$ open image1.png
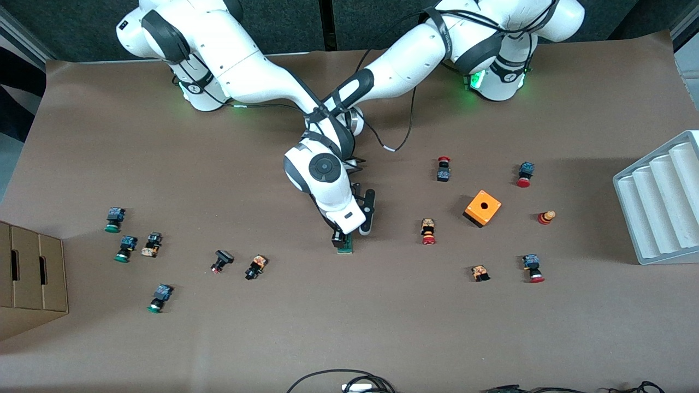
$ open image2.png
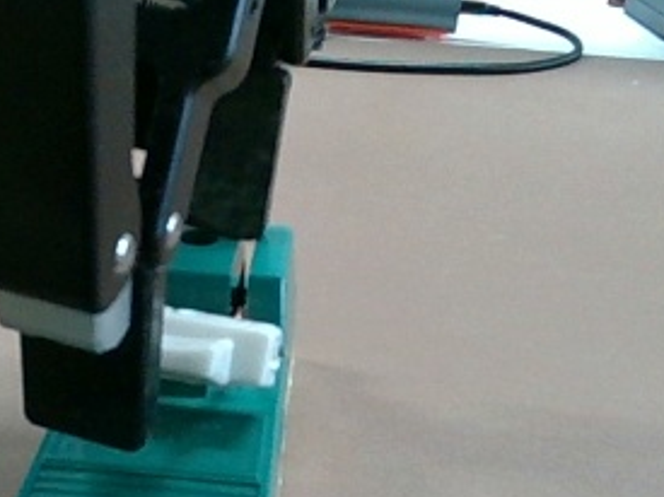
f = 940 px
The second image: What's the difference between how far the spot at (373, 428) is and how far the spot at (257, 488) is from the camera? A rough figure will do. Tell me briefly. Approximately 3 inches.
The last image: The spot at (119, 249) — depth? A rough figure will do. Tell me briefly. Roughly 5 inches from the viewpoint.
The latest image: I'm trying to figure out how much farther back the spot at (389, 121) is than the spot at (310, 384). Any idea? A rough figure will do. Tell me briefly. The gap is 8 inches.
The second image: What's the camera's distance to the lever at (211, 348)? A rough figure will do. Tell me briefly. It's about 6 inches away.
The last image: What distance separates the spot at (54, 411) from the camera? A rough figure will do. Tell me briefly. About 6 inches.
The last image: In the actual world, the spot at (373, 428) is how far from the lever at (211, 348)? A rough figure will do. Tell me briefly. My estimate is 3 inches.
